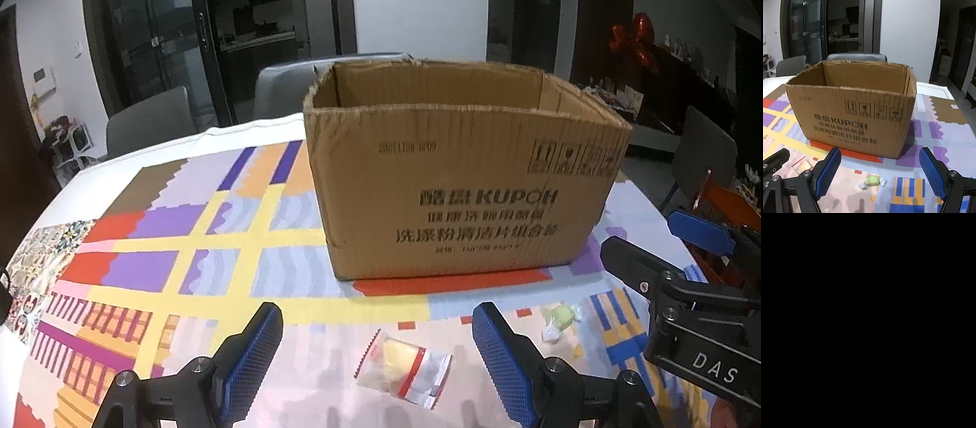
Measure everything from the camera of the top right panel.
Prompt: Distance, the spot at [811, 47] to the green candy at pixel [872, 180]?
Response: My estimate is 1796 mm.

Prompt: Guess how far the green candy at pixel [872, 180] is from the lens.
Response: Its depth is about 183 mm.

Prompt: What distance is the spot at [850, 17] from the camera at?
Response: Roughly 2776 mm.

